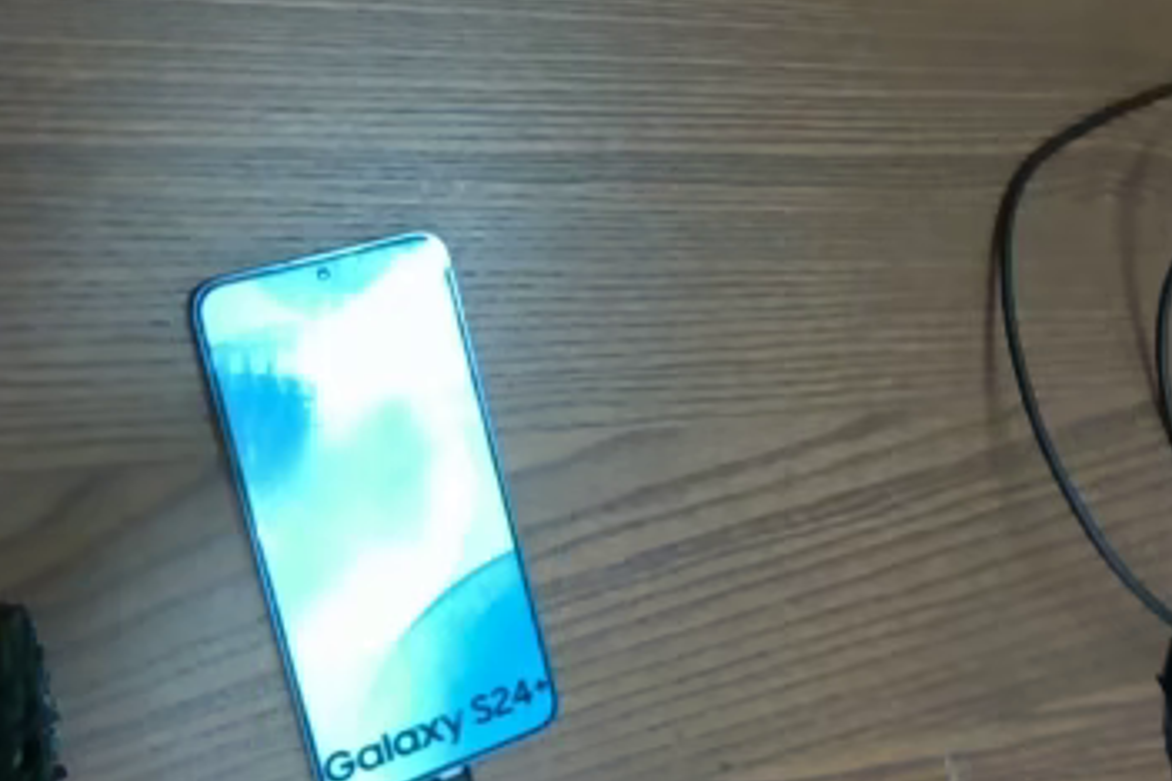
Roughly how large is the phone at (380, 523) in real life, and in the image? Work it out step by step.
Physical size: about 15.5 cm
Edges: (312, 257), (444, 768)
Apparent size = sqrt((444 - 312)^2 + (768 - 257)^2) = 528 px
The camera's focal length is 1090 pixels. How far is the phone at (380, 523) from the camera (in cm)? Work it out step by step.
Depth = focal length * physical size / apparent size = 1090 * 15.5 / 528 = 32.0 cm
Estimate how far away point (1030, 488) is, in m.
0.42
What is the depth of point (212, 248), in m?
0.31
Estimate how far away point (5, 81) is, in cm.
29.3
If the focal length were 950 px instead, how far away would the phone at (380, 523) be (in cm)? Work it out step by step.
Depth = focal length * physical size / apparent size = 950 * 15.5 / 528 = 27.9 cm
